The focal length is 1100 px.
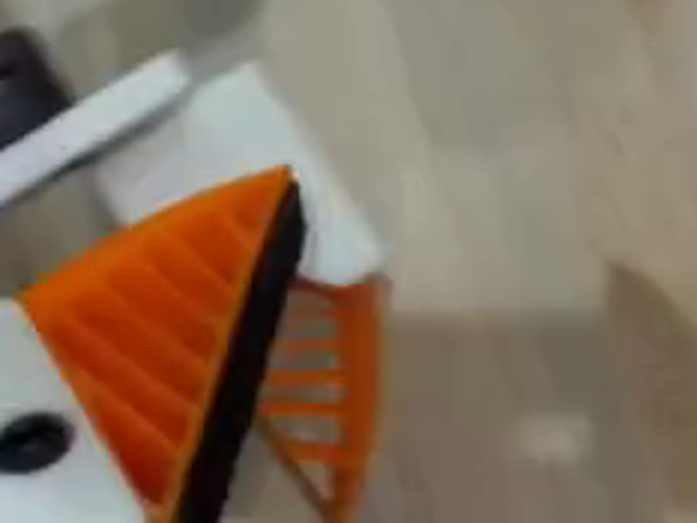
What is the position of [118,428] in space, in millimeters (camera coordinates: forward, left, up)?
(141, 27, -20)

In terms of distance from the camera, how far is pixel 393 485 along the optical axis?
40.1 cm

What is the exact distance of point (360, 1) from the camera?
0.40 meters

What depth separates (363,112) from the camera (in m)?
0.40

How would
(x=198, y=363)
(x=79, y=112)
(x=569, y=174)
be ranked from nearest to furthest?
(x=198, y=363) < (x=79, y=112) < (x=569, y=174)

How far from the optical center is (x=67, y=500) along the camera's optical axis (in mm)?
129

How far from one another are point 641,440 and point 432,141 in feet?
0.44

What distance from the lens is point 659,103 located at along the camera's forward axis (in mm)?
400

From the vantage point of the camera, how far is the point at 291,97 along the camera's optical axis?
0.40m

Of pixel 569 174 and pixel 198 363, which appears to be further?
pixel 569 174

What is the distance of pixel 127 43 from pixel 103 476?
29.5 cm

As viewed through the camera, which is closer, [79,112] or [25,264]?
[79,112]

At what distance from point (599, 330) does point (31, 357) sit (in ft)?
0.93

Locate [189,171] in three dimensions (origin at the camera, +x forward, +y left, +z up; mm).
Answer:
(228, 32, 19)

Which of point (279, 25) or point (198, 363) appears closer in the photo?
point (198, 363)

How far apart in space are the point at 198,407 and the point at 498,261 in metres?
0.26

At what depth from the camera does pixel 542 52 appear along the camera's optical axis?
1.315 ft

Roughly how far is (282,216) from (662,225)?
252mm

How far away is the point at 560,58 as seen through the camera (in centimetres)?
40.1

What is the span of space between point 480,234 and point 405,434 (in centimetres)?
7.7

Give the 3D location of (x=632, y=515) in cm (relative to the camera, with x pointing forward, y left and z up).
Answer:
(39.9, -10.4, -9.3)

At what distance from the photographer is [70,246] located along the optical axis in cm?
40.3

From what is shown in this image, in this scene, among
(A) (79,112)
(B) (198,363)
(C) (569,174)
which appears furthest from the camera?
(C) (569,174)
